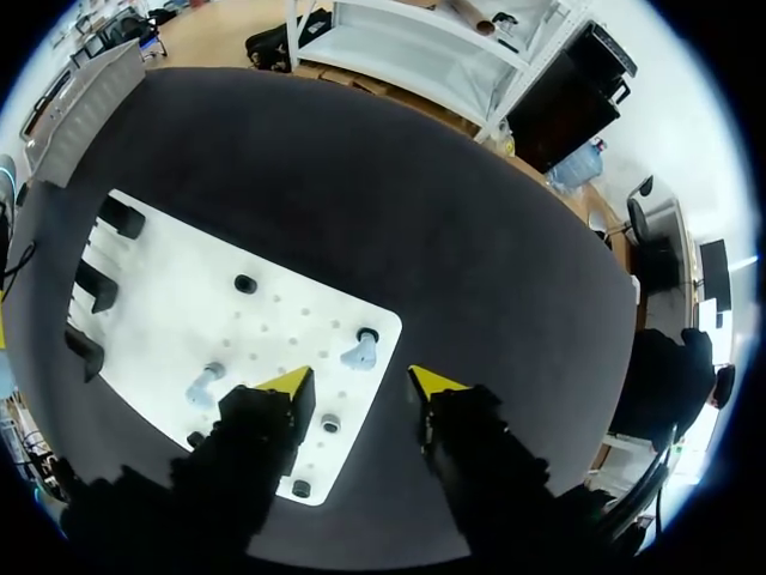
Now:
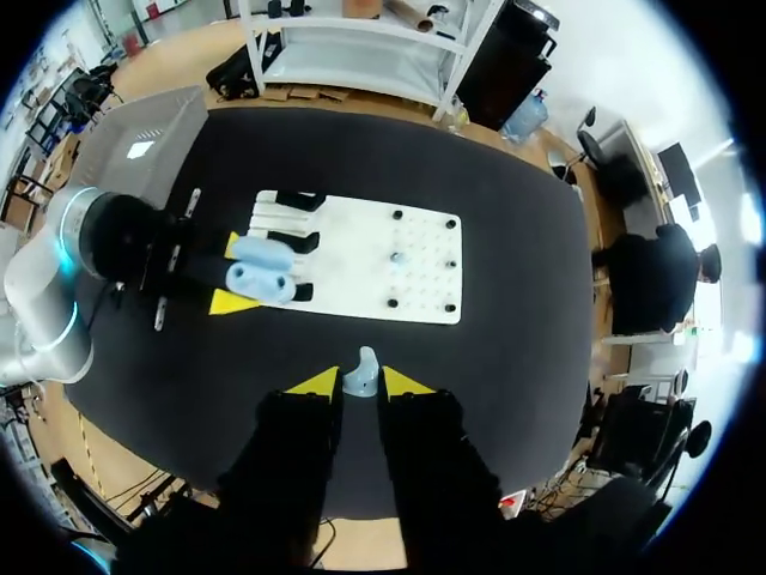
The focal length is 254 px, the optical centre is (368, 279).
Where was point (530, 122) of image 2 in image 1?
[581, 174]
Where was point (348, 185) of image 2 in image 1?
[201, 198]
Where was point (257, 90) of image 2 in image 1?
[290, 65]
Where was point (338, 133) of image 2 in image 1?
[242, 104]
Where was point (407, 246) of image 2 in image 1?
[246, 355]
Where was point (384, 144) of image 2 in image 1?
[306, 127]
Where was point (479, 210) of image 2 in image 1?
[461, 305]
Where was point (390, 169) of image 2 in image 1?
[289, 176]
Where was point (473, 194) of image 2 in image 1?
[461, 266]
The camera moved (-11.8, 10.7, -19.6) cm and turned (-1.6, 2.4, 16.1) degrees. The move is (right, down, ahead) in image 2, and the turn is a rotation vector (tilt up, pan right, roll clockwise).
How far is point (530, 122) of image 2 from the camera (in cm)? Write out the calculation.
In image 1: (581, 174)
Lens distortion: too large to triangulate
Depth ≈ 115.0 cm
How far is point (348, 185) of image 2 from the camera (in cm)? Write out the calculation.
In image 1: (201, 198)
Lens distortion: too large to triangulate
Depth ≈ 34.4 cm
